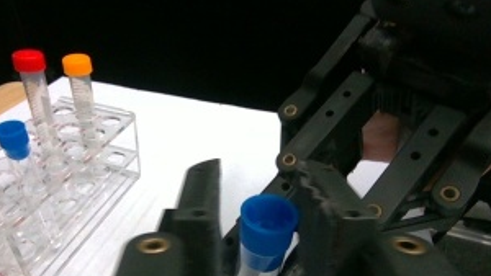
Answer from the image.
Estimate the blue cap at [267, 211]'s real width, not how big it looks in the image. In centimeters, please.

1.5 centimeters

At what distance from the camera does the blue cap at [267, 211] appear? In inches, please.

4.2 inches

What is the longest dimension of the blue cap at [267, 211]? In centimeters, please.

2.3 centimeters

